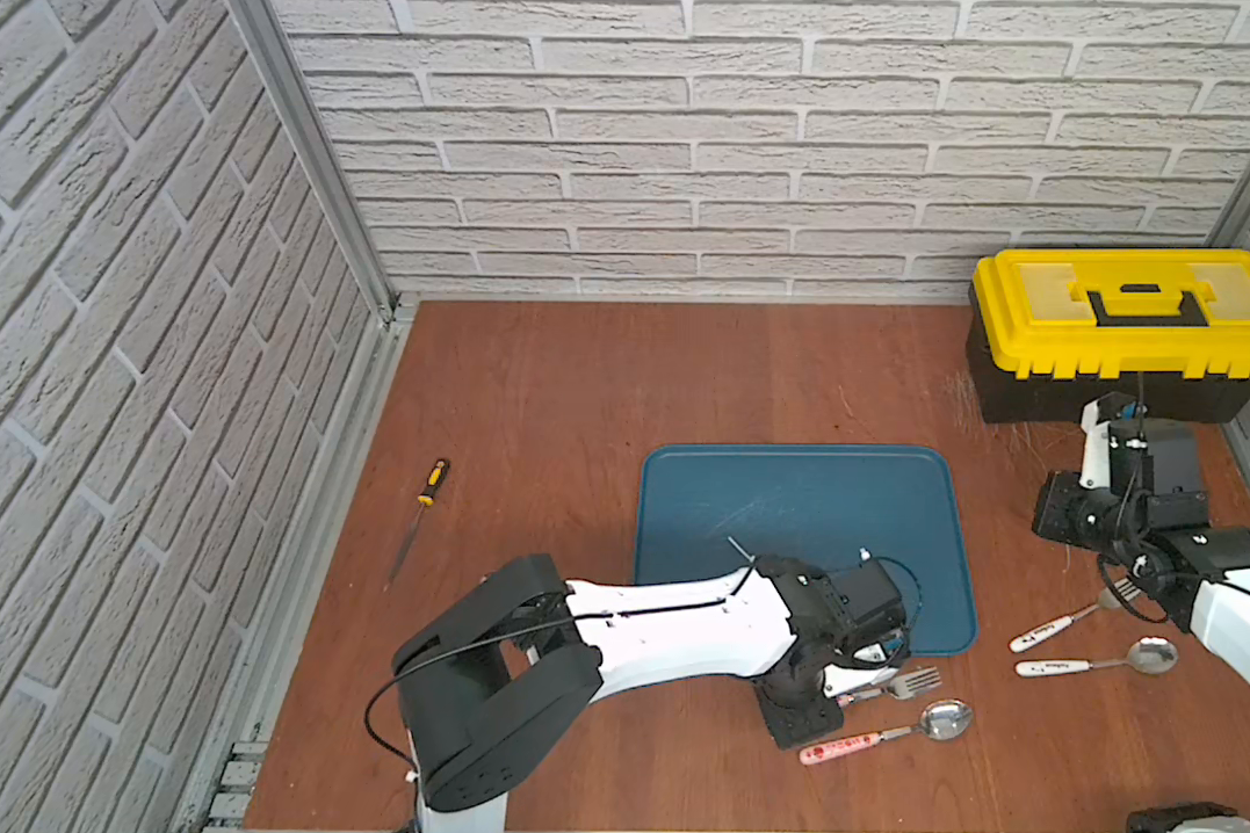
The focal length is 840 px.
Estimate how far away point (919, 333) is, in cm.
120.4
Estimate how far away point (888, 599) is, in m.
0.692
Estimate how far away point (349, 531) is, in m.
0.997
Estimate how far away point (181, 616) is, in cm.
83.2
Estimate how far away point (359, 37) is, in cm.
95.9
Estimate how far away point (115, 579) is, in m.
0.737
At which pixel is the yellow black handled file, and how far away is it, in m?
(435, 478), 1.031 m
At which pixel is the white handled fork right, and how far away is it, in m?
(1020, 643), 0.902 m
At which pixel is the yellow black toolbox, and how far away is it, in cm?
(1053, 333), 97.2 cm
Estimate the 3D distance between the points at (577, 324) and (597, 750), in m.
0.588
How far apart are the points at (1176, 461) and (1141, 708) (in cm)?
36.2
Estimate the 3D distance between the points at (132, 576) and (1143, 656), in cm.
98.9
